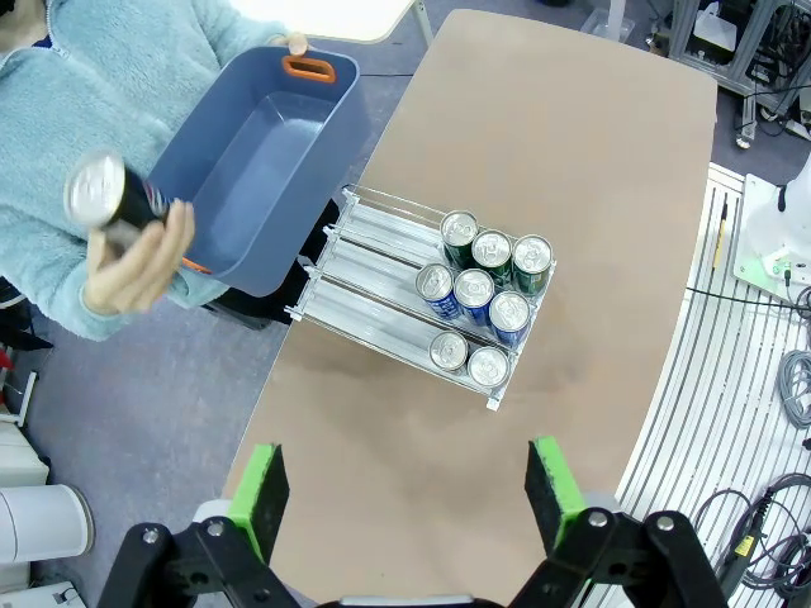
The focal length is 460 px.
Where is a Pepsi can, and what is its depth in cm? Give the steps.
Position in the image: (435, 279)
Endpoints: (421, 296), (453, 288)
Size in the image = √((453 − 421)² + (296 − 288)²) = 33 px
Physical size ≈ 4.2 cm
Depth = focal length × physical size ÷ size in the image = 460 × 4.2 ÷ 33 = 58.5 cm
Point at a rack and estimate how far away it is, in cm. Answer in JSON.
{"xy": [361, 297], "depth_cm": 75.1}
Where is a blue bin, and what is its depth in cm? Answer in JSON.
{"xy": [271, 139], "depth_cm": 60.2}
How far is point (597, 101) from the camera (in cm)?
74.1
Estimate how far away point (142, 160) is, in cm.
52.0
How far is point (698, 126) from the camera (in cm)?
68.6
